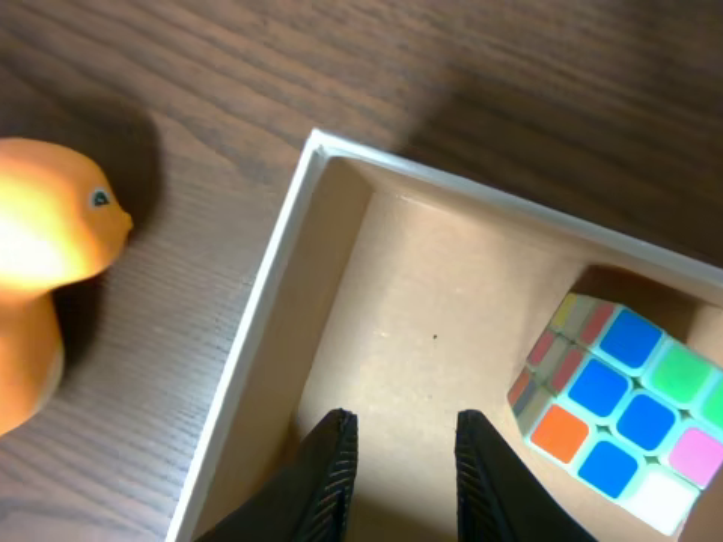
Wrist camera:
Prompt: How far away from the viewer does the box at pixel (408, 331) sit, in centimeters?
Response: 21.9 centimeters

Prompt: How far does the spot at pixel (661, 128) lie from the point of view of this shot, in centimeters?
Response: 19.7 centimeters

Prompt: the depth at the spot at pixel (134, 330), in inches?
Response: 9.5 inches

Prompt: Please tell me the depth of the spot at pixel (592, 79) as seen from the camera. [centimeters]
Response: 20.1 centimeters

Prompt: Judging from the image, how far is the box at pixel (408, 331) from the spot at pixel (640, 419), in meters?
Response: 0.099 meters

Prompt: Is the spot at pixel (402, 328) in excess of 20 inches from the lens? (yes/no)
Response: No

